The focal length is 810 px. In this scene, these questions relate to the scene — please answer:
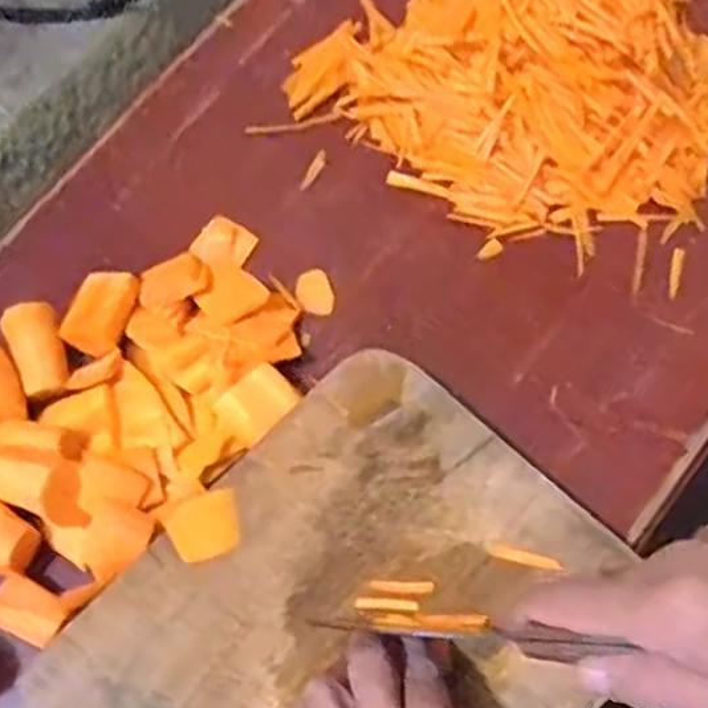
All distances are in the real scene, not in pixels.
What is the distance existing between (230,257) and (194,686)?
10.58 inches

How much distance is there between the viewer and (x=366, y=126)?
1.930ft

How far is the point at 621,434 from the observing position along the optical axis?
0.483 meters

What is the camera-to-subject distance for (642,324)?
20.46 inches

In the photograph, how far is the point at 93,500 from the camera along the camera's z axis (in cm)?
45.0

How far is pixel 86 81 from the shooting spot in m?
0.751

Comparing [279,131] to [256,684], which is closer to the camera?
[256,684]

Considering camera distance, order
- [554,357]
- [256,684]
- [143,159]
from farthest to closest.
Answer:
1. [143,159]
2. [554,357]
3. [256,684]

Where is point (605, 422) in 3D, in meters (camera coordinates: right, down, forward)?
(0.152, 0.045, 0.489)

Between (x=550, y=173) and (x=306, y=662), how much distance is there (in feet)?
1.128

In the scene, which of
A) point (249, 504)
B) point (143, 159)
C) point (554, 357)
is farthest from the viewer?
point (143, 159)

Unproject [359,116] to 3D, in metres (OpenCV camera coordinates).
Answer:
(0.005, -0.149, 0.590)

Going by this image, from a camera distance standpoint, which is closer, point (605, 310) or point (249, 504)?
point (249, 504)

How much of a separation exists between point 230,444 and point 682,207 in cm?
32.7

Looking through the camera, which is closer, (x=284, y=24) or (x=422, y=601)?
(x=422, y=601)

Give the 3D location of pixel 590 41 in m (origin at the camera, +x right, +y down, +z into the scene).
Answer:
(0.141, -0.175, 0.535)

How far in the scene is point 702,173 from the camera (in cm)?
55.7

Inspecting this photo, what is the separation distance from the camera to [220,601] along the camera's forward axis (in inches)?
16.56

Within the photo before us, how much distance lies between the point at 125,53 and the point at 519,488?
53.9 cm

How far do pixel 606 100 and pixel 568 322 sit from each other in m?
0.136

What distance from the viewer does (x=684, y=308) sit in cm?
52.4

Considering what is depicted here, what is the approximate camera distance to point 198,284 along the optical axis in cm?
52.1

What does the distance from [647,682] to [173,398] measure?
0.314 m
